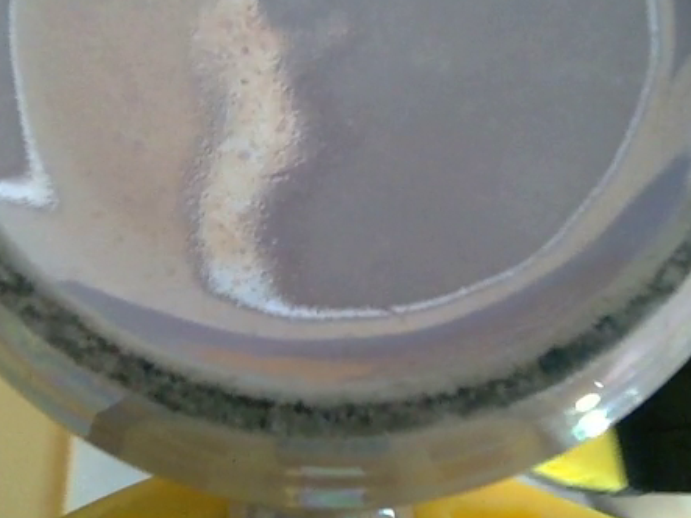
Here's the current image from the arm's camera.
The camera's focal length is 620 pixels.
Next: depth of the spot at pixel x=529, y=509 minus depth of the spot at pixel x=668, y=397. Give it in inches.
-6.8 inches
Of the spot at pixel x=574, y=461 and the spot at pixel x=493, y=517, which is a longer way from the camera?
the spot at pixel x=574, y=461
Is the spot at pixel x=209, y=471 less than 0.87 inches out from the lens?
no
